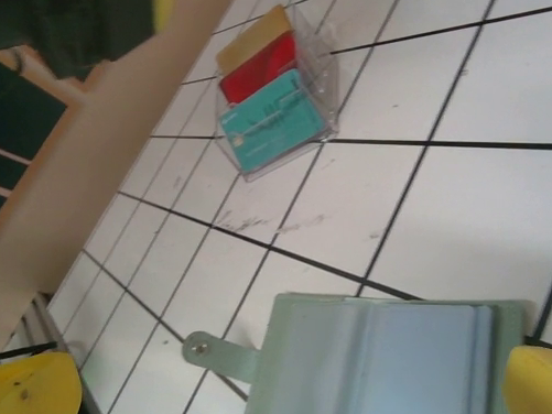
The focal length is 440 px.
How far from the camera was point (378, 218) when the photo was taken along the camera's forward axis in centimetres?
28.1

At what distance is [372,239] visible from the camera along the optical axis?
275 millimetres

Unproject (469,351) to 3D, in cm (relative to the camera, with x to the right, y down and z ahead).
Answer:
(8.8, 6.6, 19.5)

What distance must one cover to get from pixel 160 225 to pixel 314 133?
236mm

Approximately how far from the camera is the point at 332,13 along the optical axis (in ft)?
1.52

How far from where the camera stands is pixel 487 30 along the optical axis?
29.3cm

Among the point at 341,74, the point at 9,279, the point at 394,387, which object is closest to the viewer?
the point at 394,387

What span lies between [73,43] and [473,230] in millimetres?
254

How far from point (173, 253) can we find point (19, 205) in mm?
358

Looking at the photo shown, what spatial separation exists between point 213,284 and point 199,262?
0.129 feet

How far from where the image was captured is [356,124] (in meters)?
0.34

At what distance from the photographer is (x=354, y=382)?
226 millimetres

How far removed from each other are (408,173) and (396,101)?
0.233 ft

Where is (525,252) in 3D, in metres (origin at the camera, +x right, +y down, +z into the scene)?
(0.120, 0.022, 0.206)

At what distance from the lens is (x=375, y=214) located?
0.931ft

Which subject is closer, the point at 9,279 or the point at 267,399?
the point at 267,399

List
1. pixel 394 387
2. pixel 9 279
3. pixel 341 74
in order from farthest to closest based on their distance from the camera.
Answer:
pixel 9 279 → pixel 341 74 → pixel 394 387

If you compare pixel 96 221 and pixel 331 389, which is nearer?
pixel 331 389

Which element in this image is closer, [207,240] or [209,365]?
[209,365]

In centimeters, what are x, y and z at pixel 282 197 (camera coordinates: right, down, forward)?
(0.6, -0.8, 36.4)

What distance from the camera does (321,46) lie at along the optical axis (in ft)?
1.37

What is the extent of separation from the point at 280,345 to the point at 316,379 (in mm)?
39

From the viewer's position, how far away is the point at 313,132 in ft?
1.16
